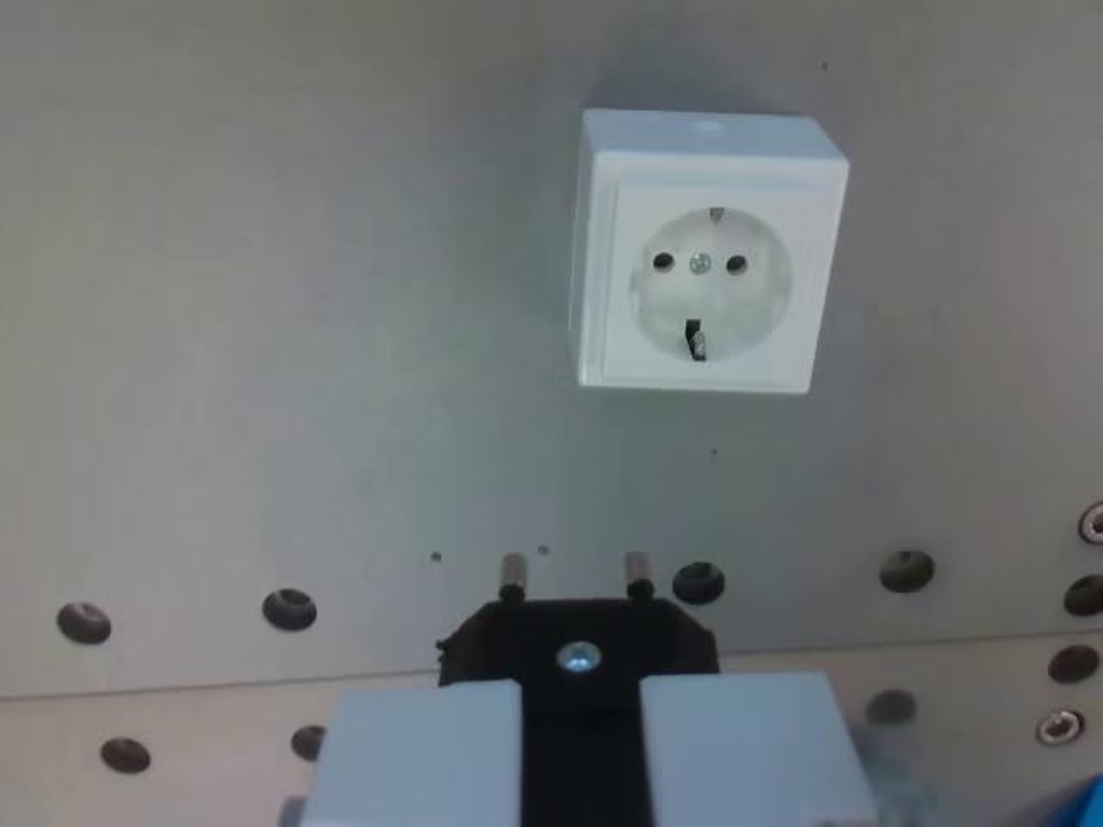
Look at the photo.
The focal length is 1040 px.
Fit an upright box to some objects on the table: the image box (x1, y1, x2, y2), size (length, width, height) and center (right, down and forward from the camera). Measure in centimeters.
1. white power socket: [570, 110, 848, 393], [6.1, 6.1, 5.3], [3.6, -4.5, 27.5] cm

